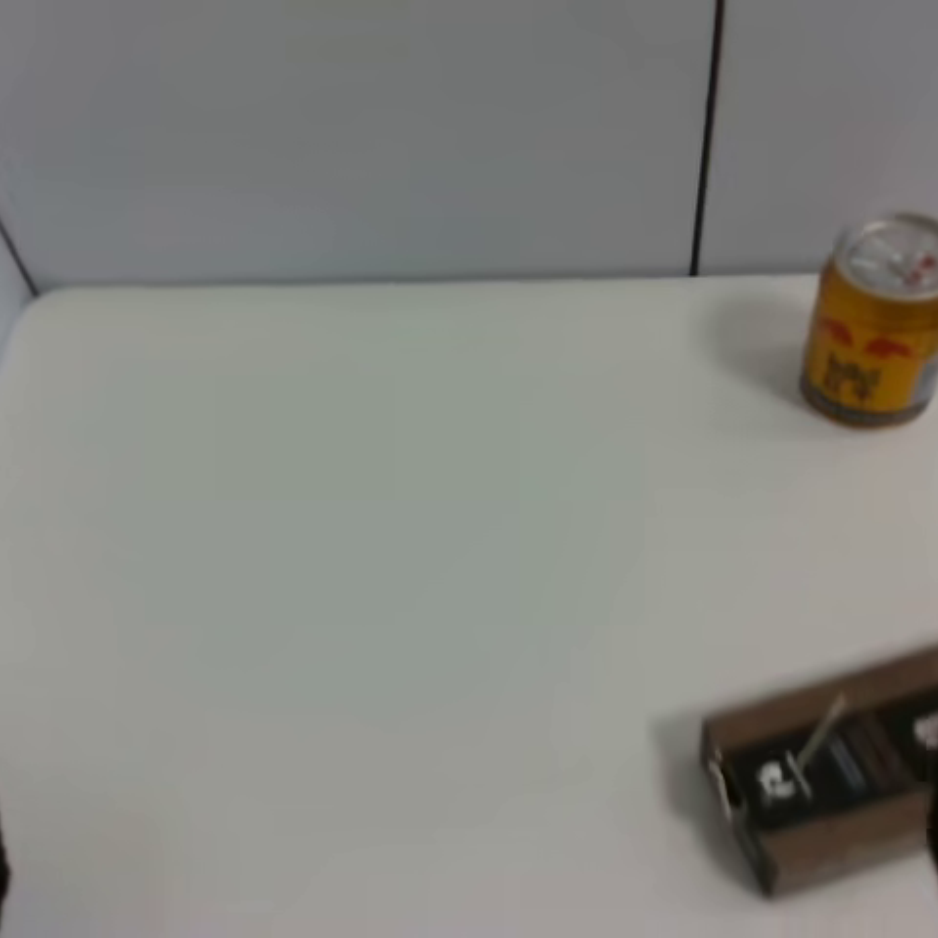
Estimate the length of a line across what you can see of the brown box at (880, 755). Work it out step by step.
True size ≈ 7.5 cm
Edges: (854, 672), (910, 849)
Size in pixels = √((910 - 854)² + (849 - 672)²) = 186 px
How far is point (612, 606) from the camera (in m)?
0.55
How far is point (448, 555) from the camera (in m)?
0.57
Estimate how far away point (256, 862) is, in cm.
47.9
